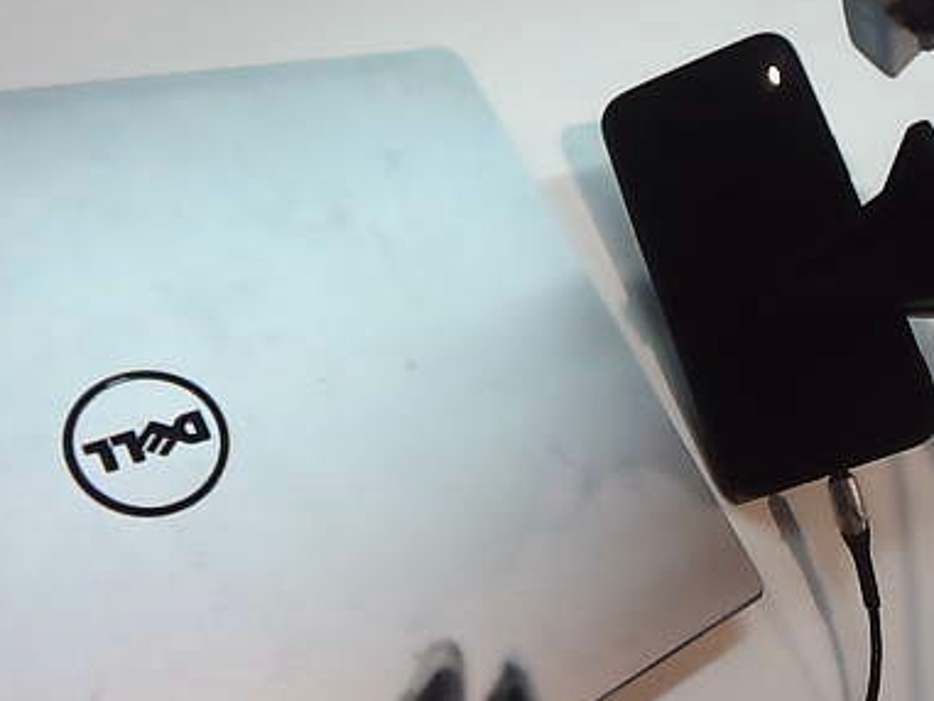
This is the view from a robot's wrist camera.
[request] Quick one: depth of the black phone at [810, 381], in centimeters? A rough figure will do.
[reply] 39 centimeters
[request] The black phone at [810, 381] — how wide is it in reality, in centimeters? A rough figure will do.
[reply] 7 centimeters
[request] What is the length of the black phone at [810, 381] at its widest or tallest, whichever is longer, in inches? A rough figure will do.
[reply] 6 inches
